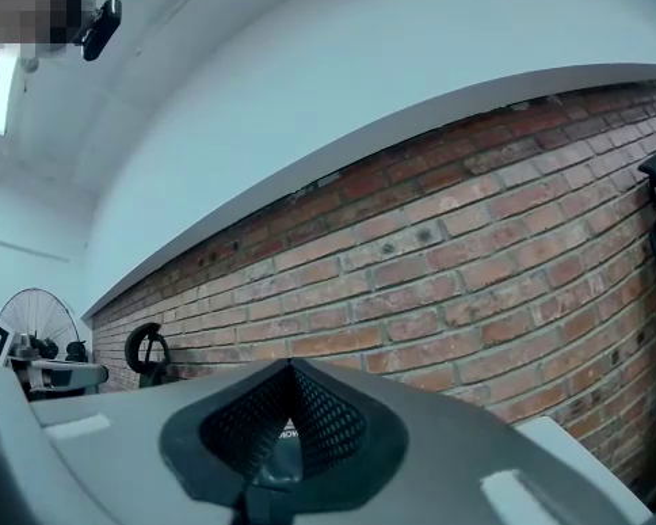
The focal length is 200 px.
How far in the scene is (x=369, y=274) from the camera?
1.512ft

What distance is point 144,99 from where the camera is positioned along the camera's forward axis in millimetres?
1024

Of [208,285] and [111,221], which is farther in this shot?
[111,221]

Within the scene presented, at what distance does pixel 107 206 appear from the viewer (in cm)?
112.5

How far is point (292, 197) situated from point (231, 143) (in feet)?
0.877

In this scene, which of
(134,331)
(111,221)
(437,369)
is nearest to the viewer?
(437,369)

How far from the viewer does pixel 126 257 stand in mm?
727

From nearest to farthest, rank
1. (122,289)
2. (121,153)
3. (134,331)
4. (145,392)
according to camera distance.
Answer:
(145,392), (134,331), (122,289), (121,153)

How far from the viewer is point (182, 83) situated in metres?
1.004

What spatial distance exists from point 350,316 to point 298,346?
15.1 cm

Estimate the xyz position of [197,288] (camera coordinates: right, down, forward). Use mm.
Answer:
(-489, 100, 671)

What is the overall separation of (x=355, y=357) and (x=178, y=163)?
37.74 inches

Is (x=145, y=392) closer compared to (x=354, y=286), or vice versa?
(x=145, y=392)

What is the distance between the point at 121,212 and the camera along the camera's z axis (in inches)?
35.51

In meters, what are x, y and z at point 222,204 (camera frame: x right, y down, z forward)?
(-0.279, -0.159, 0.493)

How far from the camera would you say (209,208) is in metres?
0.509

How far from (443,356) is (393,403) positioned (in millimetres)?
394

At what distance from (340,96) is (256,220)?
0.423 meters

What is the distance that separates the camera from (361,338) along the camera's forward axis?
43.8cm

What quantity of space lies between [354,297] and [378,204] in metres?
0.229

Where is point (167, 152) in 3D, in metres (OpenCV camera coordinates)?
(-0.783, -0.559, 0.758)

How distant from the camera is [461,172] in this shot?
1.389 feet

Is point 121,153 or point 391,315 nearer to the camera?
point 391,315
